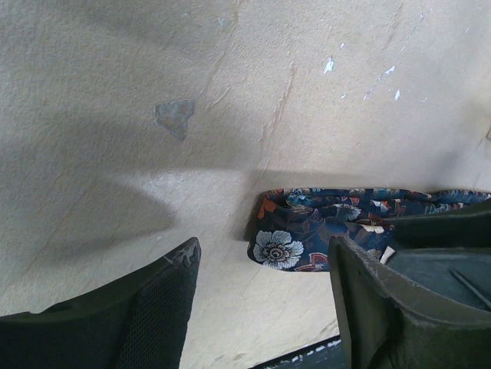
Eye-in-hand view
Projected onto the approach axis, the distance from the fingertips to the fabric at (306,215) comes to 2.7 cm.
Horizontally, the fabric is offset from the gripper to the right.
